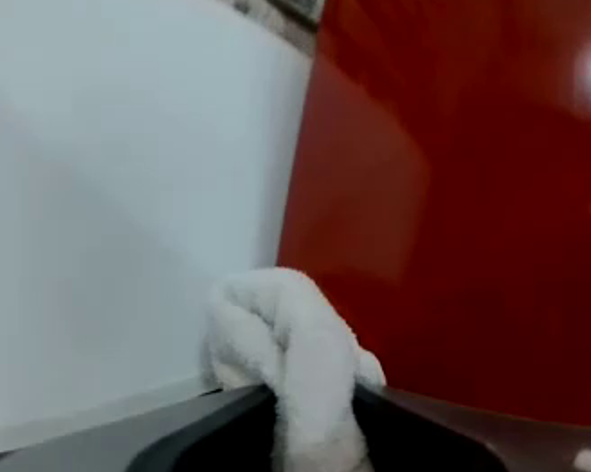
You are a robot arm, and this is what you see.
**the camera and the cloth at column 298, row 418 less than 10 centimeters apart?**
Yes.

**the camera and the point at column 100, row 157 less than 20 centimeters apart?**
Yes.

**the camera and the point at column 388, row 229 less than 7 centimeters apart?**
No.

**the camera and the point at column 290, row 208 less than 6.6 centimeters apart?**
No.

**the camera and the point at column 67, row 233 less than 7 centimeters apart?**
No.

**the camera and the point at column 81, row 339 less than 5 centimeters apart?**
No.

